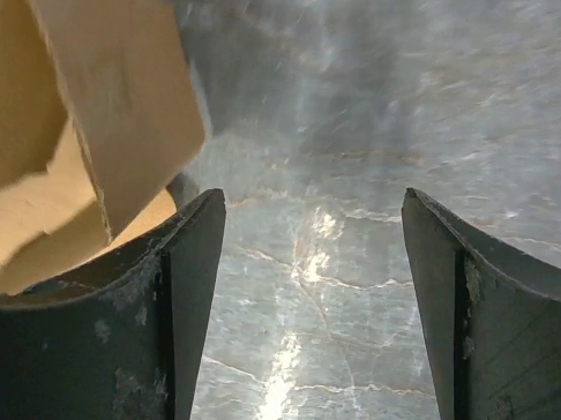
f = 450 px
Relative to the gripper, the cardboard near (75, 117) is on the left.
